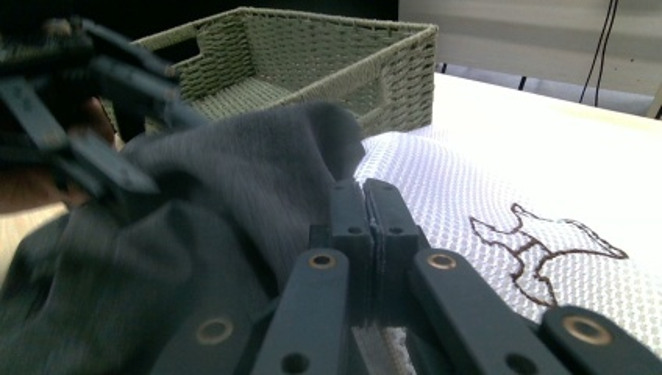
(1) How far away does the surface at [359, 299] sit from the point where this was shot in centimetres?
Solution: 8.0 cm.
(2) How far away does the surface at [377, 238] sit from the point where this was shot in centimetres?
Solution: 8.2 cm.
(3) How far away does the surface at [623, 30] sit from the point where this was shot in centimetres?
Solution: 117.3 cm.
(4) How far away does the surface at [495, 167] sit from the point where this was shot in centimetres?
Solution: 31.3 cm.
